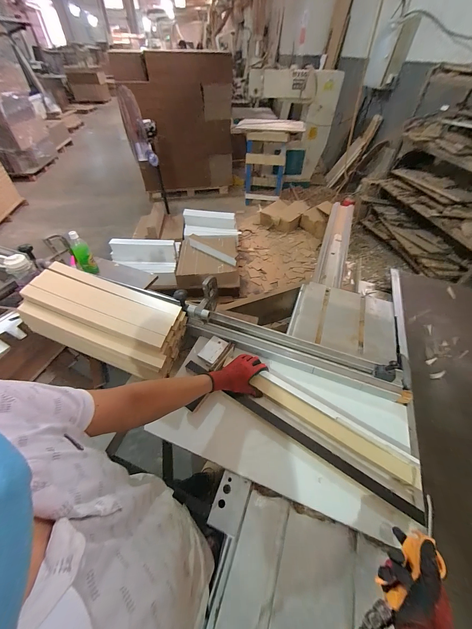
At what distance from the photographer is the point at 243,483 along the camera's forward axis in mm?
579

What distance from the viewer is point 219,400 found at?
0.682 metres

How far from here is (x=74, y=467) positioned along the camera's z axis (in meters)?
0.260

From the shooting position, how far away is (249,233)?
2.790m

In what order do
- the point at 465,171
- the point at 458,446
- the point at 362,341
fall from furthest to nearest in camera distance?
the point at 465,171 → the point at 362,341 → the point at 458,446

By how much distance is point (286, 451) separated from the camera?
0.613 meters

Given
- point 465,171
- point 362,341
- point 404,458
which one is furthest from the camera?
point 465,171

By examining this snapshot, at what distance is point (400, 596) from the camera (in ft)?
1.249

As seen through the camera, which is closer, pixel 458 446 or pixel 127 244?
pixel 458 446

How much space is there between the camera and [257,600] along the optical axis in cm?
45.3

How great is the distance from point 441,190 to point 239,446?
98.21 inches

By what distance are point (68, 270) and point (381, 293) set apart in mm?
1345

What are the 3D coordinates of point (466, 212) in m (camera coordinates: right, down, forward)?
(1.725, -0.762, 1.769)

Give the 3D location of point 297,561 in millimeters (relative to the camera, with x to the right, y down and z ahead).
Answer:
(134, 537, 513)

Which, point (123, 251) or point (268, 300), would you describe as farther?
point (123, 251)

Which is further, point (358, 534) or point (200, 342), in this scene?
point (200, 342)

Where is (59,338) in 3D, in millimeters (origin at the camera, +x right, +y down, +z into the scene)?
(-597, 80, 801)

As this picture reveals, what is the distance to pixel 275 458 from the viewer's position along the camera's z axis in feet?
1.985

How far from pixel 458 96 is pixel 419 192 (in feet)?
2.108

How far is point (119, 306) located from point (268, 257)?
6.543ft

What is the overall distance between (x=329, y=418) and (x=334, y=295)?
1.798 feet

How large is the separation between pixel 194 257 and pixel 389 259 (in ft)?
6.328

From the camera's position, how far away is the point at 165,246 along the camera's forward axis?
6.836ft
